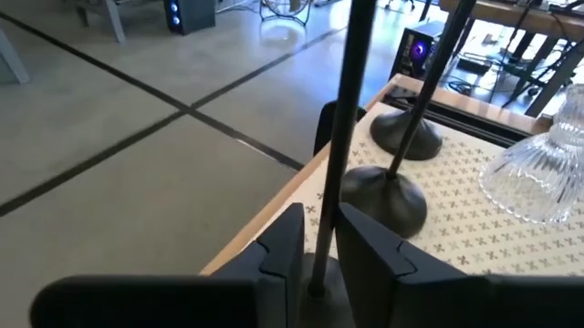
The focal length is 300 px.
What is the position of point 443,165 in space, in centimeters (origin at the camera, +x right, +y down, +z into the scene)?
(13.7, -0.2, 26.9)

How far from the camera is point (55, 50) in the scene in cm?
266.2

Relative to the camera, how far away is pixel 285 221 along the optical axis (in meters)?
0.087

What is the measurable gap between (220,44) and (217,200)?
209.1 centimetres

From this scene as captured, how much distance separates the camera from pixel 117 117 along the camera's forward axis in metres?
1.982

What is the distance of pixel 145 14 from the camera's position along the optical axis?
11.570 ft

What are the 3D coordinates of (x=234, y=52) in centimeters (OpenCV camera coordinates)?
(-58.6, -112.8, 288.0)

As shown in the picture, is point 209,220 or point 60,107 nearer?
point 209,220

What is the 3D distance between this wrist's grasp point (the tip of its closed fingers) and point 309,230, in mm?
116

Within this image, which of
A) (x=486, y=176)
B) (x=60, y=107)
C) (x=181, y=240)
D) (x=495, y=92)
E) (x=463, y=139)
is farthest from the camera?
(x=495, y=92)

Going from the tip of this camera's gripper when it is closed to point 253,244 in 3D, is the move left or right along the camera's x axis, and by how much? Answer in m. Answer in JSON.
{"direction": "left", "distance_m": 0.020}

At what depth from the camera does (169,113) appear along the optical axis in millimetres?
2059

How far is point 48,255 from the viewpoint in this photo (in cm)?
122.6

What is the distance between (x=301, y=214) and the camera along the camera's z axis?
0.311ft

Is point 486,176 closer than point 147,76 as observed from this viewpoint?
Yes

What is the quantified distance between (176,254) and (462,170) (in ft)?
4.129

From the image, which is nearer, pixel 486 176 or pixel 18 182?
pixel 486 176

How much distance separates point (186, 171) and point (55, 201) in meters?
0.629

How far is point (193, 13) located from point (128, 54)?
0.809m

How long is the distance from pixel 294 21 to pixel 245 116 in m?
2.158

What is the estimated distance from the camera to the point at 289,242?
0.241 ft

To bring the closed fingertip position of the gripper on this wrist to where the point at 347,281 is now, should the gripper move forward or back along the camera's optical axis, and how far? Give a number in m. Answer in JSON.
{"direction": "back", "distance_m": 0.021}

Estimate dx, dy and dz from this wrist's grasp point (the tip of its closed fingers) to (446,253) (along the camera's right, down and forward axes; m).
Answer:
(0.098, 0.042, 0.099)

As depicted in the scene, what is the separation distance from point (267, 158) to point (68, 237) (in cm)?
103.4

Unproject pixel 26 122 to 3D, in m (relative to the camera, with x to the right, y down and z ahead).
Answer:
(-1.723, -0.291, 1.881)

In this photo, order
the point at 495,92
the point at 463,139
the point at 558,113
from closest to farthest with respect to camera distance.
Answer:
the point at 558,113 → the point at 463,139 → the point at 495,92

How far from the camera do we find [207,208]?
1.469 meters
